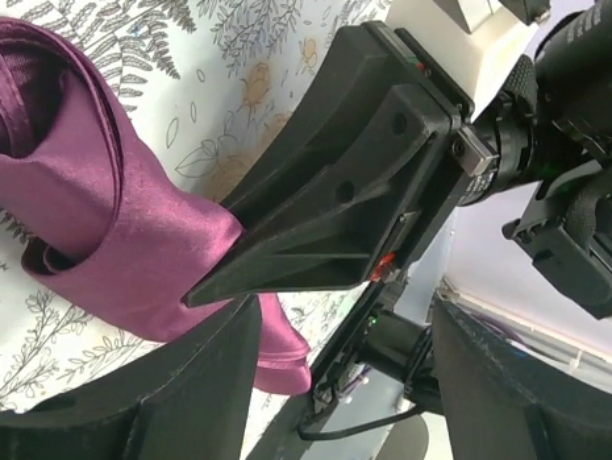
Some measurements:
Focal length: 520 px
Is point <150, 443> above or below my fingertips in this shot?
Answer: below
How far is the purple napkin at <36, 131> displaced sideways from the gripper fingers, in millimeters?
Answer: 89 mm to the left
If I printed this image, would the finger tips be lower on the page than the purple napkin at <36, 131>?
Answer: yes
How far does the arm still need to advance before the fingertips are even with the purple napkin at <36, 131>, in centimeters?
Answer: 3.7 cm
